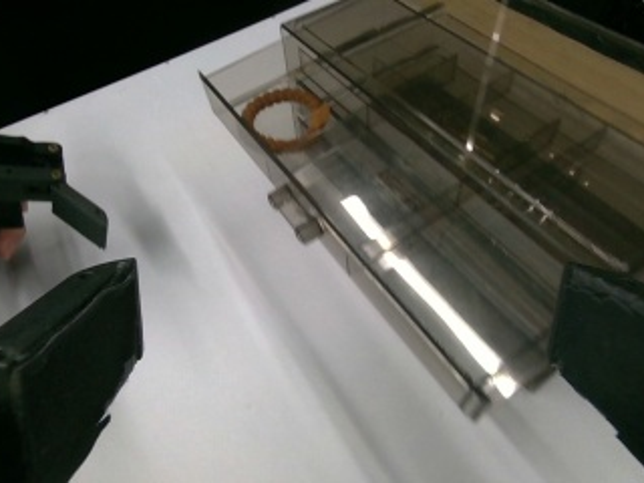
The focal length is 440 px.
The camera is separated from the spot at <628, 417> by 0.074 metres.
The distance from the camera to the spot at <329, 284> is 0.282 metres.
Measured from the camera, the spot at <429, 314> is 0.265 metres away.
The spot at <292, 196> lies at roughly 0.212 metres from the camera.
The spot at <323, 220> appears at a camera distance of 0.195 metres.
